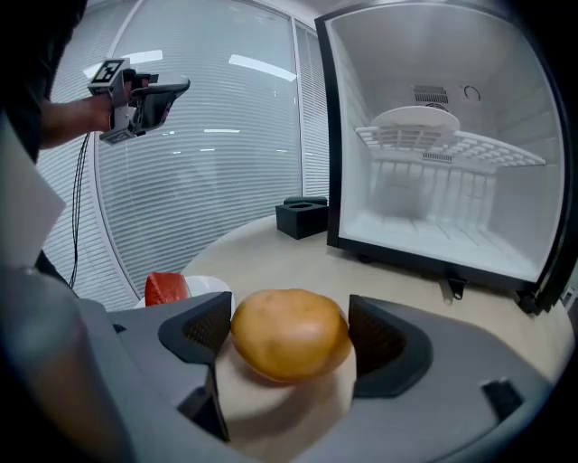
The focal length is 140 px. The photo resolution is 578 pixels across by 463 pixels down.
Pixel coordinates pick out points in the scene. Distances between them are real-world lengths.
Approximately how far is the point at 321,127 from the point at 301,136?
0.741ft

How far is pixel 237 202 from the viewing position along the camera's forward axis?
2.201 ft

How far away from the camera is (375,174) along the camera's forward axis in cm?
32.0

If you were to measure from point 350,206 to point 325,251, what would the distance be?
106 millimetres

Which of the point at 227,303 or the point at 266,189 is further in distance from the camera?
the point at 266,189

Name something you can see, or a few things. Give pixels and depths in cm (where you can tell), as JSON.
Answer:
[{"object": "red slice", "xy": [165, 287]}, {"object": "white plate", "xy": [210, 287], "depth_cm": 17.7}, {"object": "open black fridge", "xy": [433, 208]}, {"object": "round yellow-brown fruit", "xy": [289, 332], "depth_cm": 5.5}, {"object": "black box", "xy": [302, 217], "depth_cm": 33.3}]

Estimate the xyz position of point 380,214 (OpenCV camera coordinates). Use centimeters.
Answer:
(22.5, -4.2, 30.1)

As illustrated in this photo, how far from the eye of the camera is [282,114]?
26.40 inches

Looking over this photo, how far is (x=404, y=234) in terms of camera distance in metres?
0.20

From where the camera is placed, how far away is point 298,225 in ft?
1.09

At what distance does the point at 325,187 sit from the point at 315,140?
35.3cm

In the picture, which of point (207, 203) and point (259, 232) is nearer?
point (259, 232)

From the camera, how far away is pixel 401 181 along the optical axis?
285 mm

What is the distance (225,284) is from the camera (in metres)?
0.18

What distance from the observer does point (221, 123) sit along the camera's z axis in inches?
20.10

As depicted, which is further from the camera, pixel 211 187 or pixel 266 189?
pixel 266 189

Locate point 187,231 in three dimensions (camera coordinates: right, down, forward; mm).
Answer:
(-476, 1, 553)

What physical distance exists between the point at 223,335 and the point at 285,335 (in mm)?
44
